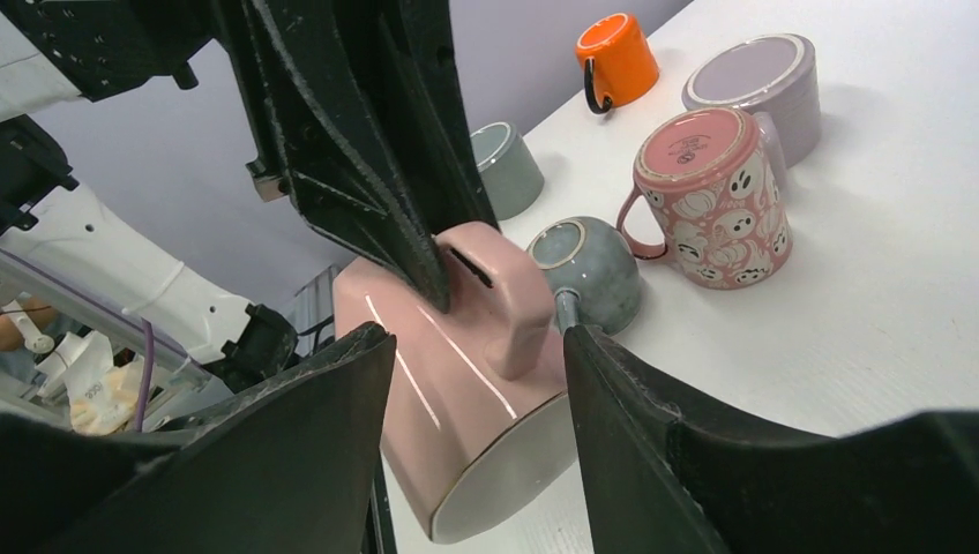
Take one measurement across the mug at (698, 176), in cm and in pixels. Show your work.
Physical span ≈ 13.6 cm
Endpoints: (692, 112), (710, 288)
Span in pixels = √((710 − 692)² + (288 − 112)²) = 177 px
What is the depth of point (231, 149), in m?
0.700
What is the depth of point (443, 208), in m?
0.185
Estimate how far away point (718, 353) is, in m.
0.364
